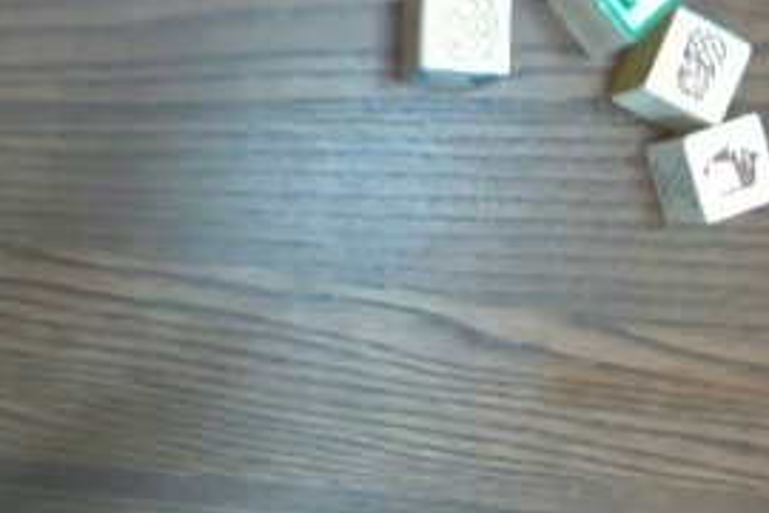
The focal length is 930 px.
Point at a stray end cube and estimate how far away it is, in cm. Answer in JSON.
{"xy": [716, 172], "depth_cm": 31.4}
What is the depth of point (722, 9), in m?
0.343
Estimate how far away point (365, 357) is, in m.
0.328
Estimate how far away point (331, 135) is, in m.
0.322
